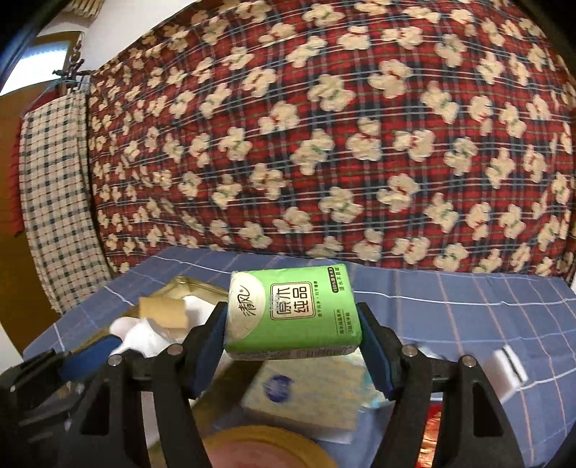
Of the green tissue pack located at x=293, y=310 and the yellow-patterned tissue pack located at x=305, y=395, the one with the larger depth is the yellow-patterned tissue pack.
The blue checked cloth located at x=468, y=306 lies at roughly 10.7 in from the camera.
The straight-line distance between the green tissue pack located at x=293, y=310 and the blue checked cloth located at x=468, y=306 is 13.6 in.
The direct distance between the yellow-patterned tissue pack located at x=305, y=395 and the red bear-print curtain located at x=323, y=144 works out to 14.2 in.
Of the spot at pixel x=270, y=58 and the spot at pixel x=123, y=271, the one in front from the camera's view is the spot at pixel x=270, y=58.
Weighing the spot at pixel x=161, y=157 against the red bear-print curtain located at x=323, y=144 for camera distance, the nearer is the red bear-print curtain located at x=323, y=144.
Relative to the camera, the spot at pixel x=437, y=124 sits at a depth of 10.7 in.
In this image, the depth of the spot at pixel x=420, y=127 is roughly 11.3 in.
